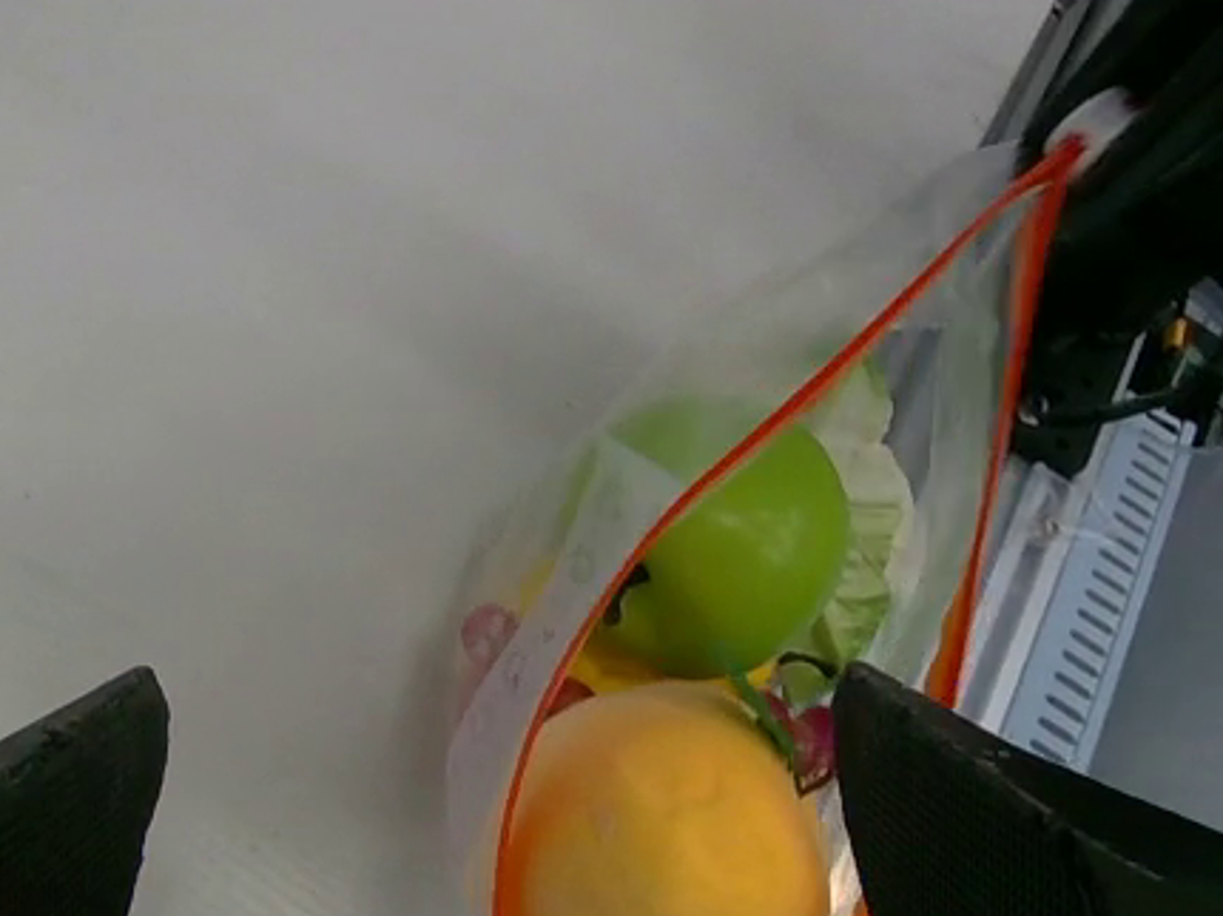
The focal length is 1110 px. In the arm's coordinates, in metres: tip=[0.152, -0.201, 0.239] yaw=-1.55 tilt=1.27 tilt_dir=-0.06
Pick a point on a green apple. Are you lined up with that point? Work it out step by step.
Green apple: pixel (740, 550)
Spot straight below the gripper: (331, 869)
Gap right in the image ≈ 0.092 m
Gap up in the image ≈ 0.071 m
Image right, in the arm's axes = (cos(yaw), sin(yaw)) = (cos(-1.55), sin(-1.55)) = (0.021, -1.000)
Image up, in the arm's axes = (-sin(yaw), cos(yaw)) = (1.000, 0.021)
Move = gap right × image right + gap up × image up = 0.092 × (0.021, -1.000) + 0.071 × (1.000, 0.021) = (0.073, -0.091) m
Goal = tip + move = (0.152, -0.201) + (0.073, -0.091) = (0.225, -0.292) m
Distance to move = √(0.073² + (-0.091)²) = 0.117 m
Lined up (within 0.02 m)? 0.117 ≥ 0.02, so no
